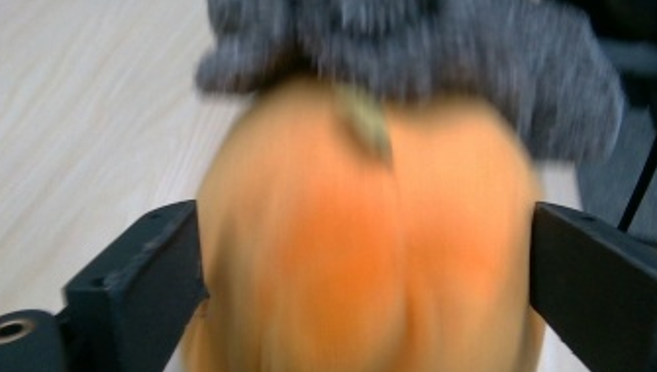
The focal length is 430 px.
<question>What's the as-the-crow-flies distance from the cloth seen at (420, 28) to the spot at pixel (181, 59), in mm? Reply in plain English.</question>
<answer>Estimated: 259 millimeters.</answer>
<question>Please compute the straight-line distance between the fruit seen at (361, 284) and the spot at pixel (218, 300). Measure in mm. Reply in plain English.</question>
<answer>Somewhere around 35 millimeters.</answer>
<question>which one is more distant the spot at pixel (579, 59) or the fruit seen at (361, 284)
Reply in plain English.</question>
<answer>That would be the spot at pixel (579, 59).</answer>
<question>The cloth seen at (420, 28) vs the spot at pixel (87, 233): is the first one nearer the camera?</question>
<answer>yes</answer>
